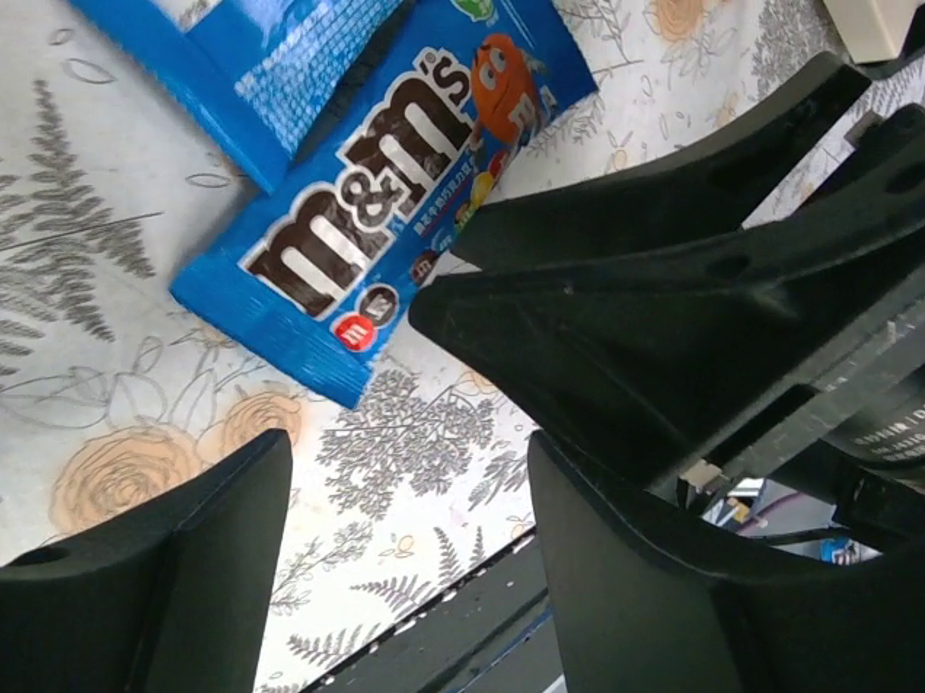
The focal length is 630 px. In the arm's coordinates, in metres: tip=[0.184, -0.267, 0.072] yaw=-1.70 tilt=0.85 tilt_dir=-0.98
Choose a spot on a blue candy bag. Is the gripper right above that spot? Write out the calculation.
Blue candy bag: pixel (303, 283)
Going straight down, the gripper lands at: (310, 378)
Offset right in the picture: about -0.001 m
Offset up in the picture: about 0.028 m
Picture right, in the arm's axes = (cos(yaw), sin(yaw)) = (cos(-1.70), sin(-1.70)) = (-0.129, -0.992)
Picture up, in the arm's axes = (-sin(yaw), cos(yaw)) = (0.992, -0.129)
Move = offset right * picture right + offset up * picture up = -0.001 * (-0.129, -0.992) + 0.028 * (0.992, -0.129) = (0.028, -0.003) m
Goal = tip + move = (0.184, -0.267) + (0.028, -0.003) = (0.212, -0.270) m
Distance to move = sqrt(0.028^2 + (-0.003)^2) = 0.028 m
Lined up (within 0.02 m)? 0.028 >= 0.02, so no
